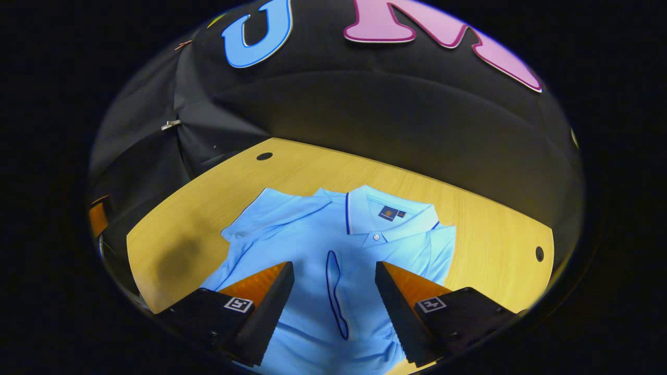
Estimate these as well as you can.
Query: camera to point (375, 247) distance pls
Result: 22.8 centimetres
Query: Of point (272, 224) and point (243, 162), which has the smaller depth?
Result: point (272, 224)
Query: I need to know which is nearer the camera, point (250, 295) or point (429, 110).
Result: point (250, 295)
